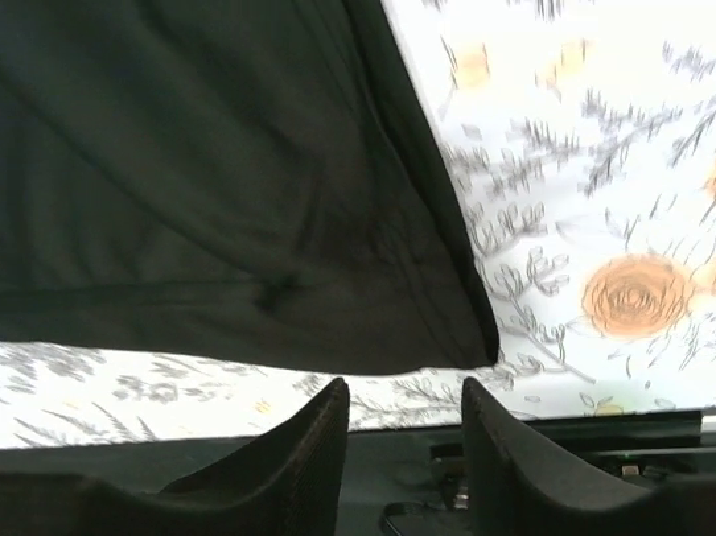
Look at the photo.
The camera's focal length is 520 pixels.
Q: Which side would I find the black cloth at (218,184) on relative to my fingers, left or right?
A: left
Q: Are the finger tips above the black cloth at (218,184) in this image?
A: no
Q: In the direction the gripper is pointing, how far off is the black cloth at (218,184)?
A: 3.2 in
